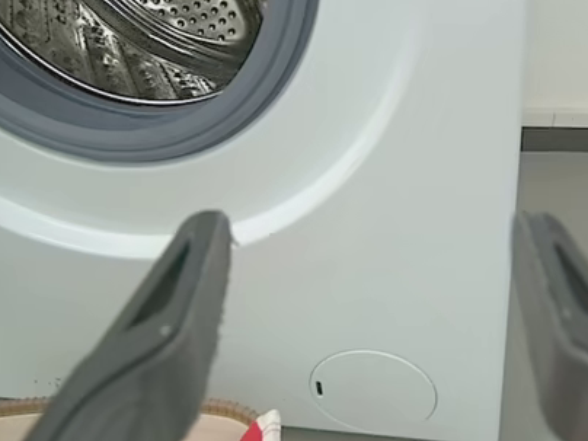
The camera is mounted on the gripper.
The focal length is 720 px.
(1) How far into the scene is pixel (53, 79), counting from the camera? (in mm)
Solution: The depth is 621 mm.
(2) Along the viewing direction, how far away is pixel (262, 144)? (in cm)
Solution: 53.6 cm, roughly.
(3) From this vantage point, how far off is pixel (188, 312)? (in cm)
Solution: It's roughly 9.4 cm from the lens.
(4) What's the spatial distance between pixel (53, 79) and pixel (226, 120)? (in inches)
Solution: 7.3 in
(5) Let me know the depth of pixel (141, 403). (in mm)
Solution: Approximately 84 mm.
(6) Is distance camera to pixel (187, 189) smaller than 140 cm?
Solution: Yes.
